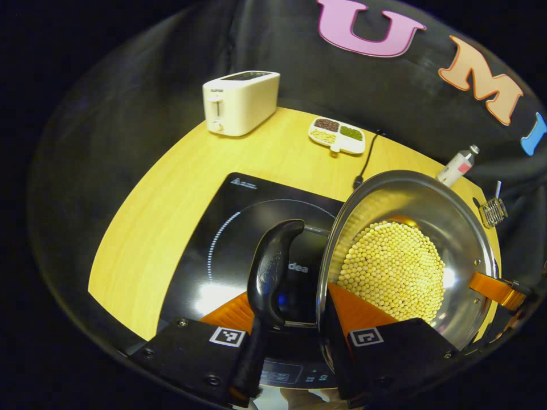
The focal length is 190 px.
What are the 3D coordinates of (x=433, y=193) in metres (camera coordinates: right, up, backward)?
(0.175, 0.016, -0.143)

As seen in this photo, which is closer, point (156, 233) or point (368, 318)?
point (368, 318)

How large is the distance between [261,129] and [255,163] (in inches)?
6.20

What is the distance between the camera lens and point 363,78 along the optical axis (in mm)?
402

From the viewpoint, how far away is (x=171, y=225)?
0.928 ft

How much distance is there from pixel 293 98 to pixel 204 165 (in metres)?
0.46

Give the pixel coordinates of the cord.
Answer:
[367, 159]

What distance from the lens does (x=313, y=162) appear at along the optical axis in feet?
1.28

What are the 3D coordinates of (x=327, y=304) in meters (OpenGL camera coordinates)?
(0.031, -0.071, -0.094)

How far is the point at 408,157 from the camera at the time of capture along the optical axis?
461mm

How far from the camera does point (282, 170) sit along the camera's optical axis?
14.53 inches

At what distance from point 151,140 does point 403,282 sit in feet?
1.83

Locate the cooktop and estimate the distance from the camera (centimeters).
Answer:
[230,228], 23.6 centimeters

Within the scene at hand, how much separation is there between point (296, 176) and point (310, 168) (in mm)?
45

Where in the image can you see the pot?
(464, 228)

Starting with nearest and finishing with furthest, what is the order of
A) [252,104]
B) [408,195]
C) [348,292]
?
[348,292]
[408,195]
[252,104]

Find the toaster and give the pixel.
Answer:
(240, 101)

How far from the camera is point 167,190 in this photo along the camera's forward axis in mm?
326

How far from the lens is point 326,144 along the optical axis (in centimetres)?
41.4

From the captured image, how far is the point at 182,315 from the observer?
163 millimetres

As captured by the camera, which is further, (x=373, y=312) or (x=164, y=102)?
(x=164, y=102)
